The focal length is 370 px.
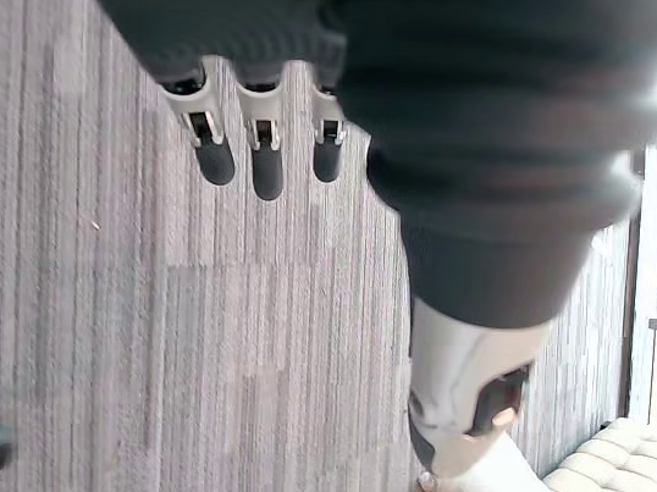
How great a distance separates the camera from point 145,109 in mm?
585

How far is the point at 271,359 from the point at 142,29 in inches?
29.14

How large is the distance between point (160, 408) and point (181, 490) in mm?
166

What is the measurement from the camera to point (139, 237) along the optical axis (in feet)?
1.919

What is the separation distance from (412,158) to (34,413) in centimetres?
67.2

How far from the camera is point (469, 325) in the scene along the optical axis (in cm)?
6.9

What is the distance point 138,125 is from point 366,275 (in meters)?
0.570

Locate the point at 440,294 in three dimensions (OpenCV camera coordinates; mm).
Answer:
(21, 9, 69)

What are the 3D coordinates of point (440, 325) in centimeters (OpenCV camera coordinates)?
(2.2, 1.5, 7.1)

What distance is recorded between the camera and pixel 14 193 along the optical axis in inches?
19.29

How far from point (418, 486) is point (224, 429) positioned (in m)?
0.682

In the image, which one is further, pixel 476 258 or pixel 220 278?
pixel 220 278

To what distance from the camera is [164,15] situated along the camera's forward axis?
67 millimetres

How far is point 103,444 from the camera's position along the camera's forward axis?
0.566 meters

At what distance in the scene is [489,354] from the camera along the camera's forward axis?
0.071 m

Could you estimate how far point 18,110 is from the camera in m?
0.488

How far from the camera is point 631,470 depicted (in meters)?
1.521

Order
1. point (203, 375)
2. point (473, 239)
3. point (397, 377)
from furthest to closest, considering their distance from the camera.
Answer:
point (397, 377) > point (203, 375) > point (473, 239)

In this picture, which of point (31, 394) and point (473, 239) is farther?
point (31, 394)

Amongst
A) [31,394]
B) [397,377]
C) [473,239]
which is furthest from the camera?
[397,377]

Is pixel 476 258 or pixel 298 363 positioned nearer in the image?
pixel 476 258

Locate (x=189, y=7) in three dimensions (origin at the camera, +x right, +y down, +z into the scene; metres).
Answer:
(-0.024, -0.041, 0.066)

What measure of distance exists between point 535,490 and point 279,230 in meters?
1.138
